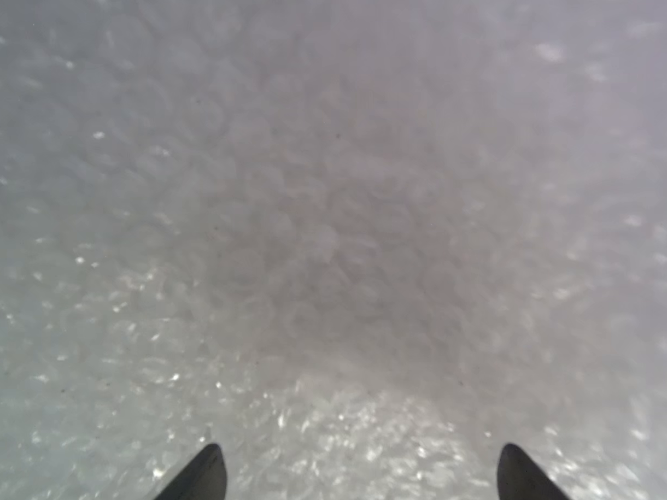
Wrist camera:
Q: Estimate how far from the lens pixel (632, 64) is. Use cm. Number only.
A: 8.9
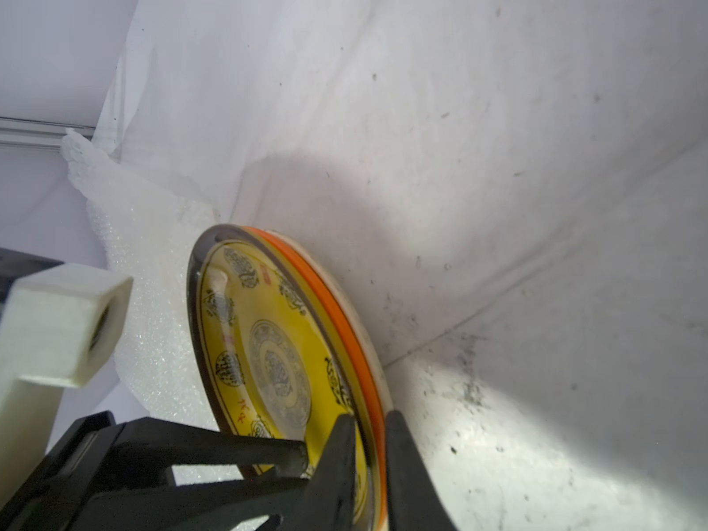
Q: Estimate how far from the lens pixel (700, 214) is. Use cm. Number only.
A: 5.7
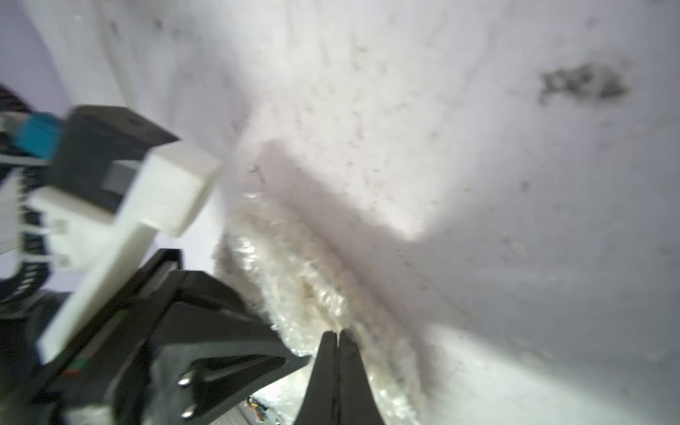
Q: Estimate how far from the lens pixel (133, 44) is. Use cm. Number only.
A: 18.2
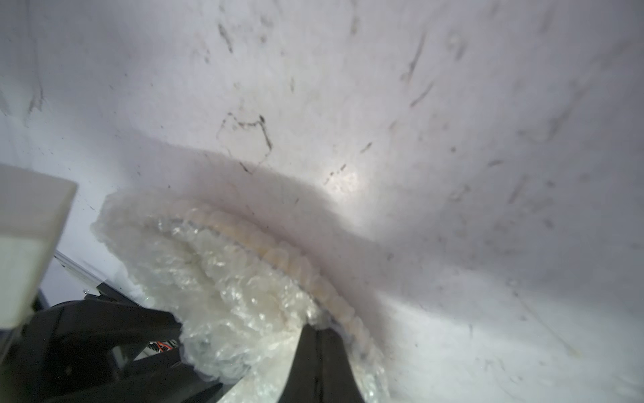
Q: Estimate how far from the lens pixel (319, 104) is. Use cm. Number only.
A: 6.4
